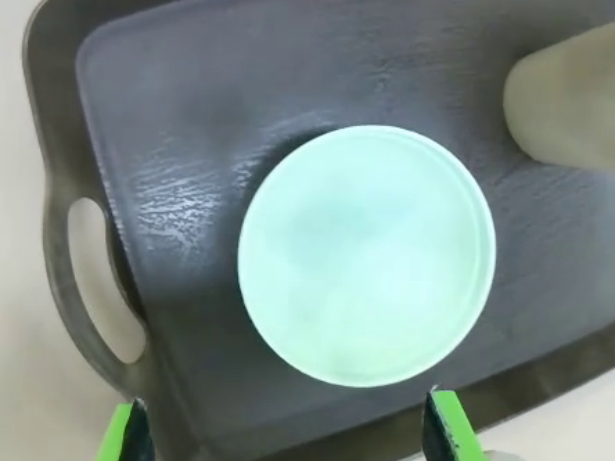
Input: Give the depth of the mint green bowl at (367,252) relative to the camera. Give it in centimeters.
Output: 21.7 cm.
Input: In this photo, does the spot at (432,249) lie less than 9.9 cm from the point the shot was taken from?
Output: No.
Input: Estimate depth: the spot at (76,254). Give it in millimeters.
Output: 237 mm.
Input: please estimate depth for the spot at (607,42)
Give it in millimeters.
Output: 174 mm.
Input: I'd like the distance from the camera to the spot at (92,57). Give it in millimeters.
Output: 228 mm.
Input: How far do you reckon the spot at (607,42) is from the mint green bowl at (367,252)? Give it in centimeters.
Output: 14.0 cm.
